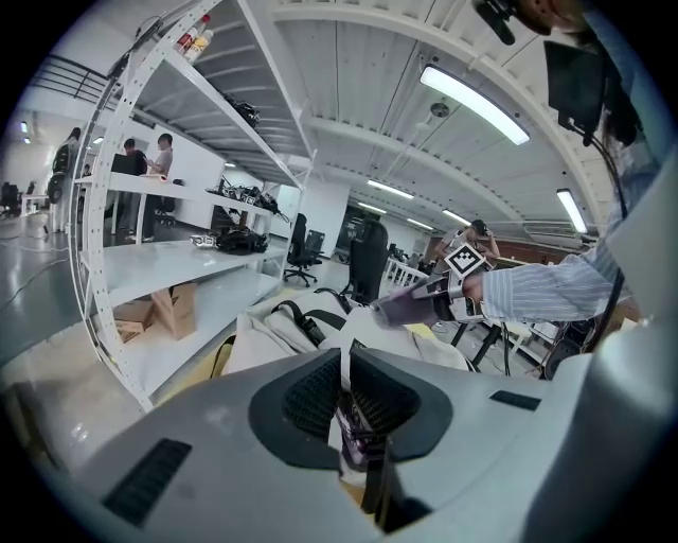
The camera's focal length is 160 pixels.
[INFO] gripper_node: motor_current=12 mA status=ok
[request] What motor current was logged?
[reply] The logged motor current was 12 mA.
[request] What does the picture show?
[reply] A wide fisheye view over a gripper shows a bright indoor workspace with white shelves, office chairs, several people and an arm in a striped sleeve.
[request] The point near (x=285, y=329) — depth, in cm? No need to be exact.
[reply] 21 centimeters
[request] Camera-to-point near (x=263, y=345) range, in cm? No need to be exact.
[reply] 17 centimeters
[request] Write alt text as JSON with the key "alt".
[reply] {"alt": "Fisheye view from a gripper in a workshop, with white metal shelving on the left and a person's striped sleeve on the right"}
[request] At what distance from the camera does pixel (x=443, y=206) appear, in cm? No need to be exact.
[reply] 429 centimeters
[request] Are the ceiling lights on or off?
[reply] On
